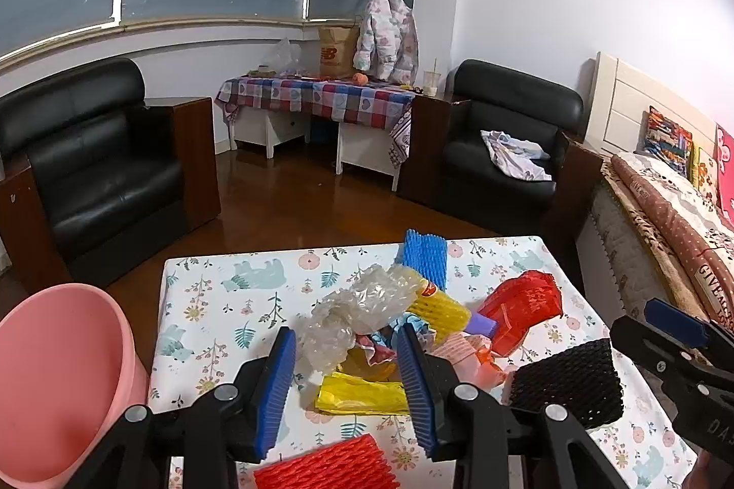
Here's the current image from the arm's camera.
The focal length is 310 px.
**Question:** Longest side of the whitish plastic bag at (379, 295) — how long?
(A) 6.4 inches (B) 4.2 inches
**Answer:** B

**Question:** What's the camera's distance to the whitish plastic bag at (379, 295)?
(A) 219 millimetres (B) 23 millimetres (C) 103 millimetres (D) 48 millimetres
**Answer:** A

